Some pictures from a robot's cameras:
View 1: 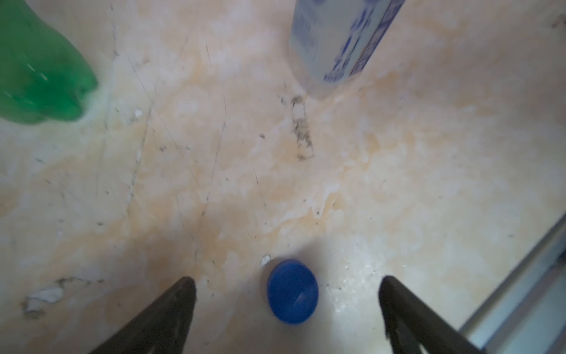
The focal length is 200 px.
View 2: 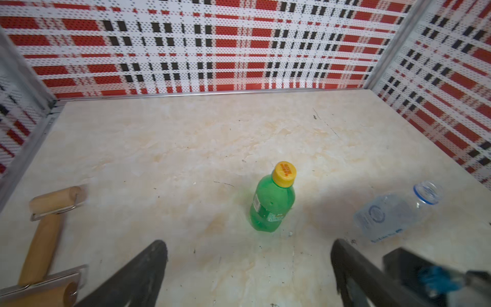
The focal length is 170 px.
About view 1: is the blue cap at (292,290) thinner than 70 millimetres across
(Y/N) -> Y.
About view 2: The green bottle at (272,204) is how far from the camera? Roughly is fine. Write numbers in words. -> Two hundred forty-eight millimetres.
